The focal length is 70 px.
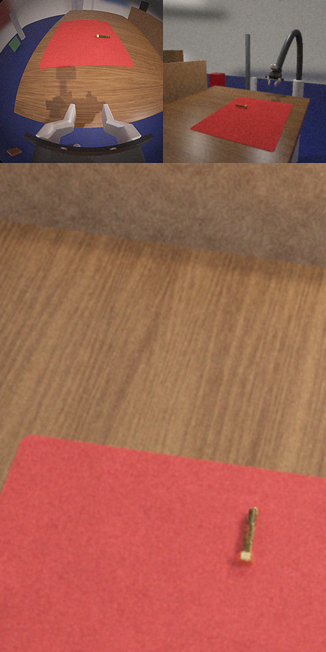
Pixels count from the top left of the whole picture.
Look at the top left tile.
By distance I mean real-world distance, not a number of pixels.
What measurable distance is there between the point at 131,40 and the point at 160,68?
213 mm

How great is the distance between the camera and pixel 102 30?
0.980 feet

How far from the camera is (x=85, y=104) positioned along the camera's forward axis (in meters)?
0.157

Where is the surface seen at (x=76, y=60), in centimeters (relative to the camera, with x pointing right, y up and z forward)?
(-1.6, 6.3, 21.0)

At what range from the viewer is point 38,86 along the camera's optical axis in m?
0.179

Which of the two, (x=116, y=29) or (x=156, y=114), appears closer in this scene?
(x=116, y=29)

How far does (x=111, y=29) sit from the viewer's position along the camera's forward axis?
316 mm

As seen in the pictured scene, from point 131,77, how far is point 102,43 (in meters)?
0.166

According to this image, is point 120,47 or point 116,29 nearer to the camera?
point 120,47

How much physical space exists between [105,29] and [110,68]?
0.276 m

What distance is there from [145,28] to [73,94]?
0.866 metres

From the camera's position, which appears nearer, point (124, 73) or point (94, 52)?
point (124, 73)

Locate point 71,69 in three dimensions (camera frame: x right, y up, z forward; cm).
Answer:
(-2.6, 3.3, 19.8)

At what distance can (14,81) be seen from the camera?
1092mm

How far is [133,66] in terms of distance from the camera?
19.8cm

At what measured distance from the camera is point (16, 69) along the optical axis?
122.5 cm

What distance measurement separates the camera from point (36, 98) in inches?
6.48

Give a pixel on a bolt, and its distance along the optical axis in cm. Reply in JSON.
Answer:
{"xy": [102, 36], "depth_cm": 25.4}
